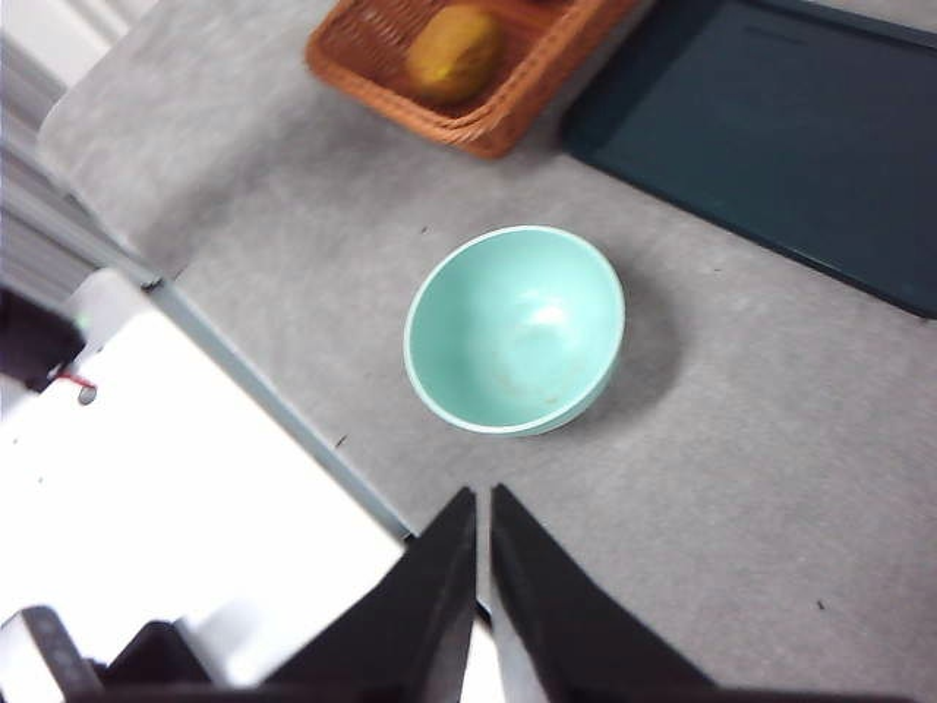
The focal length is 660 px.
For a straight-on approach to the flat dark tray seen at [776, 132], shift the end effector 177 millimeters to the right and 50 millimeters up.
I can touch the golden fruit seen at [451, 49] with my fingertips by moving 19 millimeters to the left, 100 millimeters up and 389 millimeters forward.
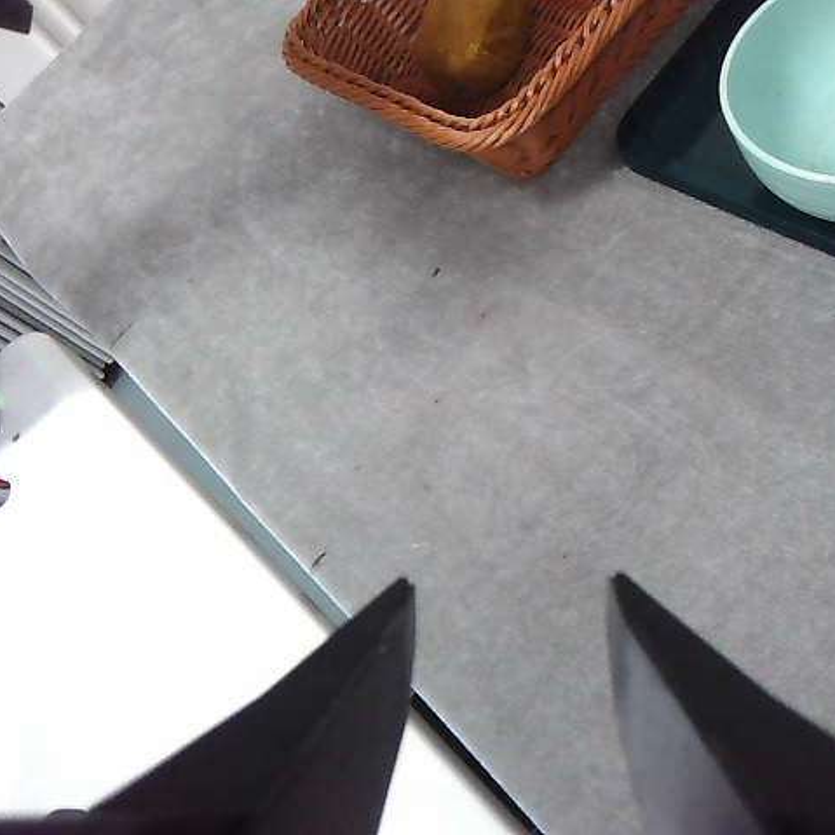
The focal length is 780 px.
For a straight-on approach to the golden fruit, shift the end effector 18 millimeters to the left and 104 millimeters up.
